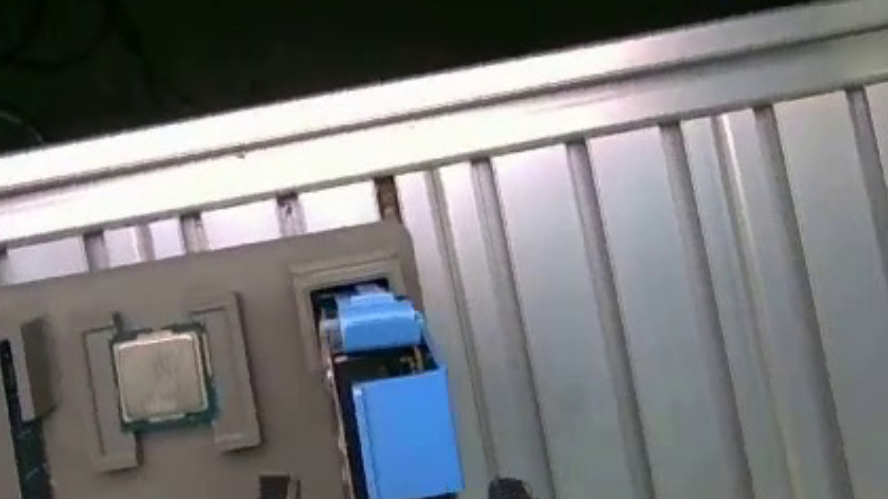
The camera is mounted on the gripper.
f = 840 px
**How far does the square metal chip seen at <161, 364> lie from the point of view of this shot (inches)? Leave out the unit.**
12.5

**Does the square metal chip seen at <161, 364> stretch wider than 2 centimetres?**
Yes.

